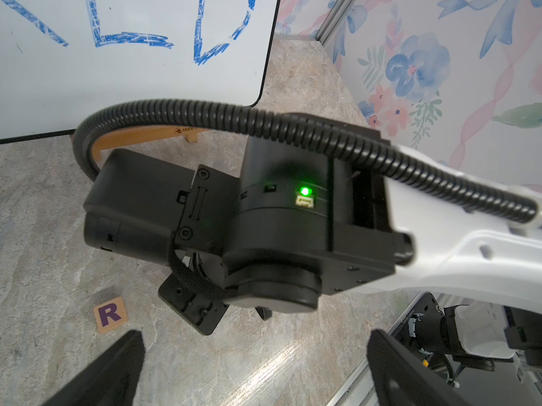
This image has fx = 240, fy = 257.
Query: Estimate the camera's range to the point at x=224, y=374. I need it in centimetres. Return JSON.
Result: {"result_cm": 31.8}
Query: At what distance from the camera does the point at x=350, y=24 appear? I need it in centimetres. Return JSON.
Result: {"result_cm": 73.1}
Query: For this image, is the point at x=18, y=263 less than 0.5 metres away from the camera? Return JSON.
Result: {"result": true}
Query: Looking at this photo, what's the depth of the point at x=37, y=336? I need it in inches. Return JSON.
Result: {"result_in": 9.6}
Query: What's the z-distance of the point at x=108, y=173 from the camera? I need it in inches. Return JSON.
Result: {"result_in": 4.7}
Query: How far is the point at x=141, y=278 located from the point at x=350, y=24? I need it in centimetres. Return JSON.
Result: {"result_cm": 84.2}
